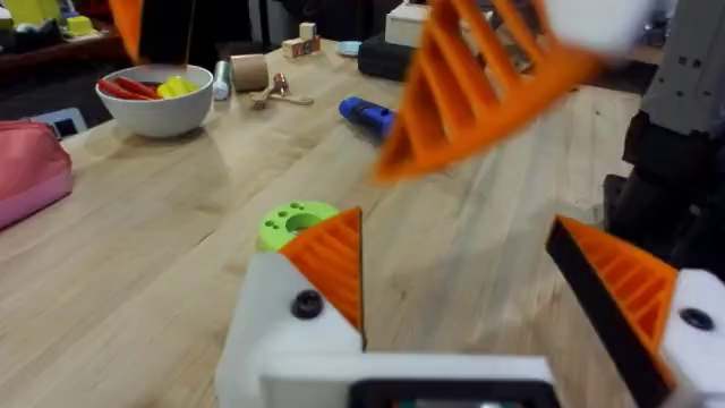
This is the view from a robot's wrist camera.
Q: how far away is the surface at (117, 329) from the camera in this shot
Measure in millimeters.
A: About 332 mm.
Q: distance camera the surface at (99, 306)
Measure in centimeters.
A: About 34.9 cm.
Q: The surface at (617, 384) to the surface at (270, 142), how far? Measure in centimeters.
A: About 48.9 cm.
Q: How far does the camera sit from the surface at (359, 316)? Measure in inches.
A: About 5.4 in.
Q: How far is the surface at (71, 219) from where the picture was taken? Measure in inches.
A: About 17.3 in.
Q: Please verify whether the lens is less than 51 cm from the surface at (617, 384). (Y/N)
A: Y.
